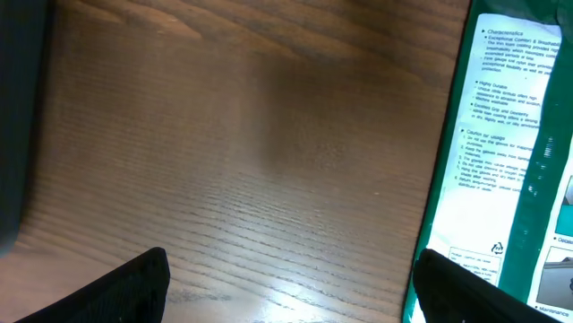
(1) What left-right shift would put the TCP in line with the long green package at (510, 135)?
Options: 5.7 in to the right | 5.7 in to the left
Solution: 5.7 in to the right
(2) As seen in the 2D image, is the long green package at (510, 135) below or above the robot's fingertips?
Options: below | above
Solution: above
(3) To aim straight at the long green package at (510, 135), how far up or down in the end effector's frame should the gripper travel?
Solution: 0.2 in up
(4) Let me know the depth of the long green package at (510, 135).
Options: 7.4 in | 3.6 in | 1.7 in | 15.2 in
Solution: 7.4 in
